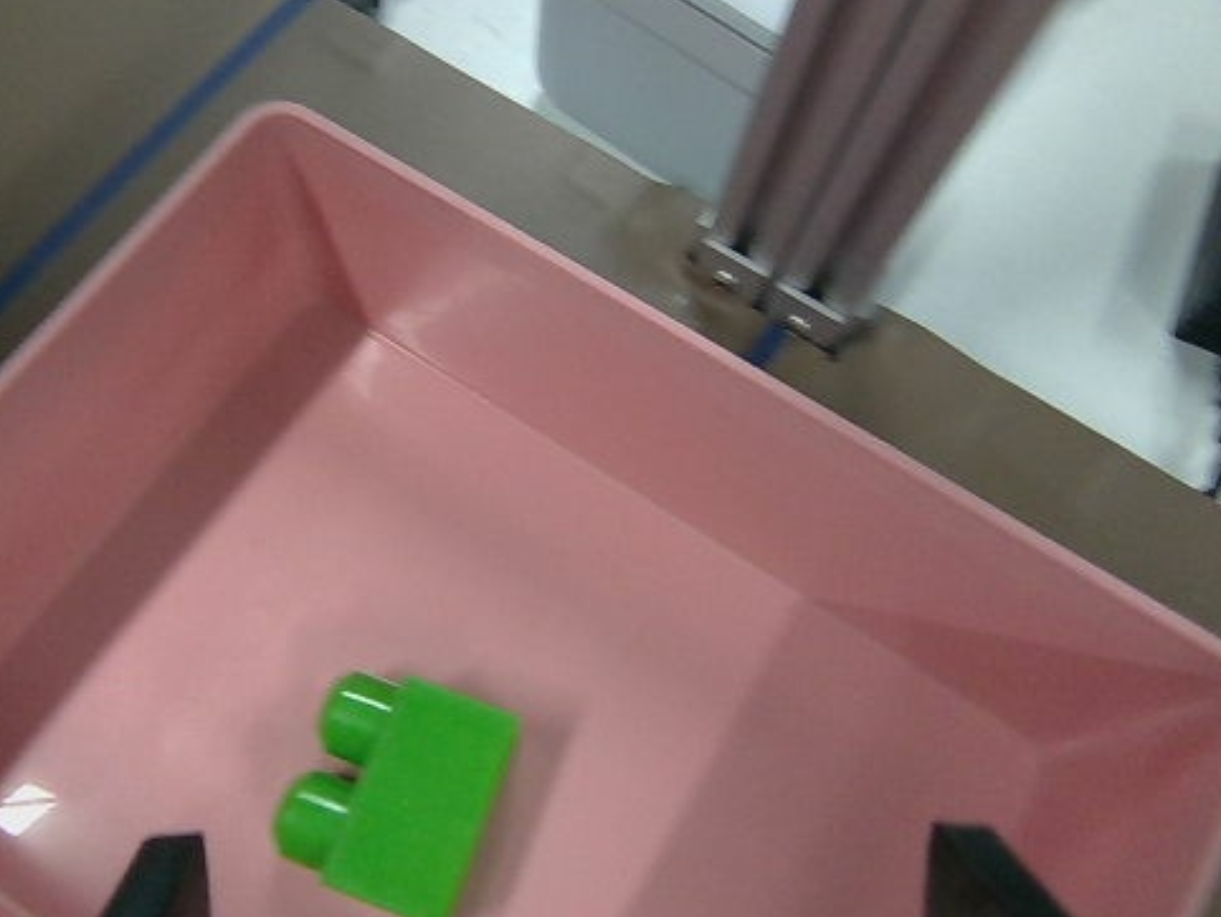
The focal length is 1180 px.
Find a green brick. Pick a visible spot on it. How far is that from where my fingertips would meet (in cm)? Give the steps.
Where the fingertips would meet: pixel (560, 857), depth: about 16.0 cm
Green brick: pixel (398, 796), depth: about 33.8 cm
Forward = object depth - fingertip depth = 33.8 - 16.0 = 17.8 cm
Right of the fingertips: about -3.3 cm
Down from the fingertips: about 4.7 cm
Straight-line distance = sqrt(forward^2 + right^2 + down^2) = sqrt(17.8^2 + (-3.3)^2 + 4.7^2) = 18.7 cm
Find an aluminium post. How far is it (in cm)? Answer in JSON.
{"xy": [925, 54], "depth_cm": 30.1}
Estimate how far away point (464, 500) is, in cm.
41.1
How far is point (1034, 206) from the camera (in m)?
0.552
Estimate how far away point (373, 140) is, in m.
0.472
